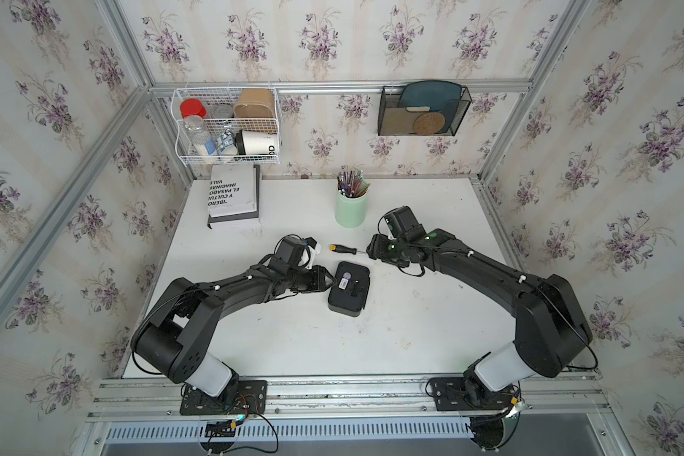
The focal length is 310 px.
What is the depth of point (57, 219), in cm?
61.5
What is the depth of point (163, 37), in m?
0.869
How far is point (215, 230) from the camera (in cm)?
106.8
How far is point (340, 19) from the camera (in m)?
0.852
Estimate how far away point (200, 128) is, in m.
0.867
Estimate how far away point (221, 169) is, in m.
1.144
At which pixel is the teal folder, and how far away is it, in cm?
(441, 97), 96.0 cm
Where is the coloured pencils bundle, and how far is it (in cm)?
(351, 184), 101.6 cm
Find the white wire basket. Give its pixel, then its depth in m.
(226, 125), 0.953 m
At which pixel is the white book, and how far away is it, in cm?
(232, 190), 107.4 cm
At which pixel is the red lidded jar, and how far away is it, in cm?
(189, 106), 93.9 cm
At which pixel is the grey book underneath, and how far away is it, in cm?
(239, 216), 105.9 cm
